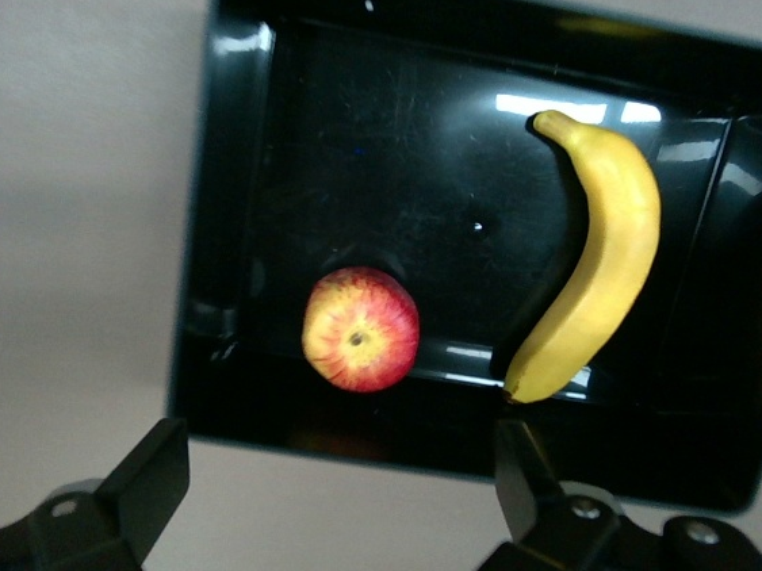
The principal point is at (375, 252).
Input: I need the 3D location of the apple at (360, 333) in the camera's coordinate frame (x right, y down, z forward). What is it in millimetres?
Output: (-8, 46, 295)
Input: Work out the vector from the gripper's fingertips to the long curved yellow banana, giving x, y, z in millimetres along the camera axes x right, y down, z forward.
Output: (147, -42, 149)
